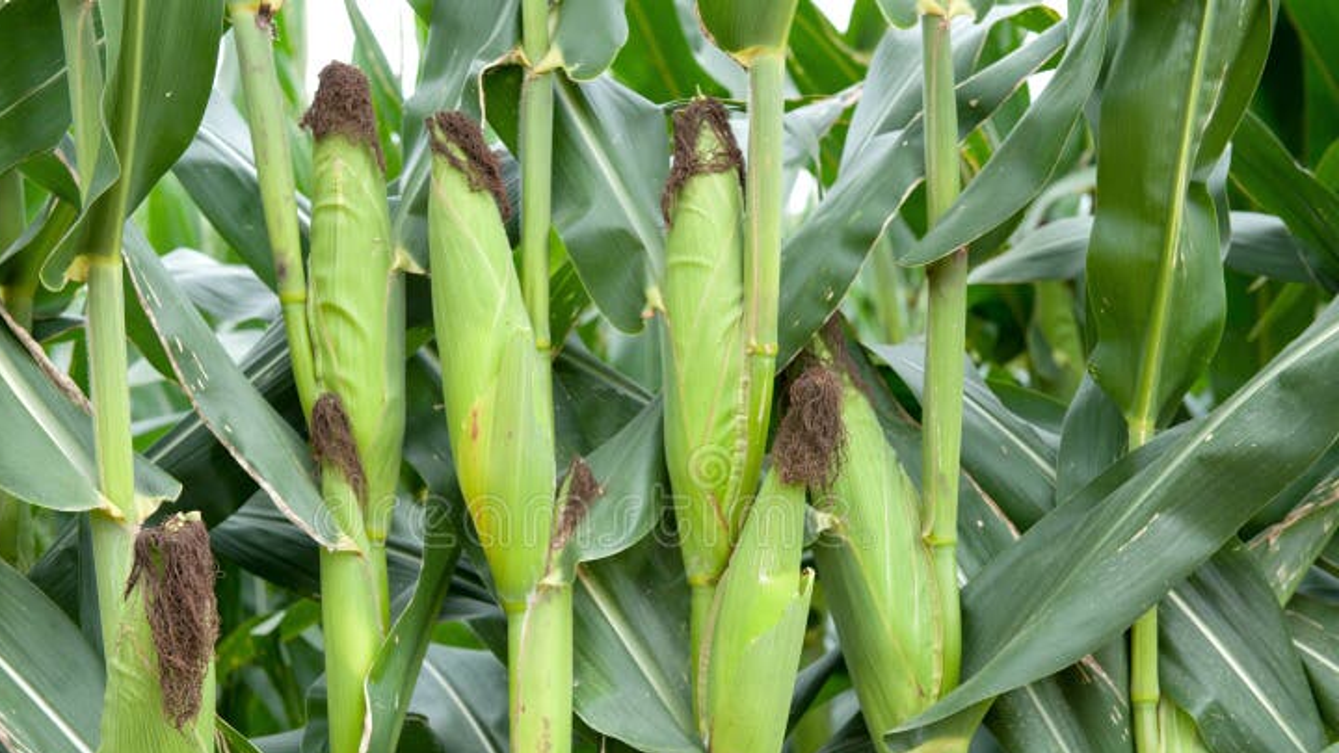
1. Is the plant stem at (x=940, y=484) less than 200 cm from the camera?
yep
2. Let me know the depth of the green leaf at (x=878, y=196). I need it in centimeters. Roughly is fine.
117 cm
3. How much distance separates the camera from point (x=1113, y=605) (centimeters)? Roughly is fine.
110 cm
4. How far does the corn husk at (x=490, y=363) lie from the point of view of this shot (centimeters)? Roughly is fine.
109 cm
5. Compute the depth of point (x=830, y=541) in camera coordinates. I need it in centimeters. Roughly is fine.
113 cm
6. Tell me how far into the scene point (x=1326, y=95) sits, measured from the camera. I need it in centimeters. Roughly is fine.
153 cm
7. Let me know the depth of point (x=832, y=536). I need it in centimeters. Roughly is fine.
113 cm
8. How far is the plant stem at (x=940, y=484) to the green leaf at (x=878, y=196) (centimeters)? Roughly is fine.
16 cm
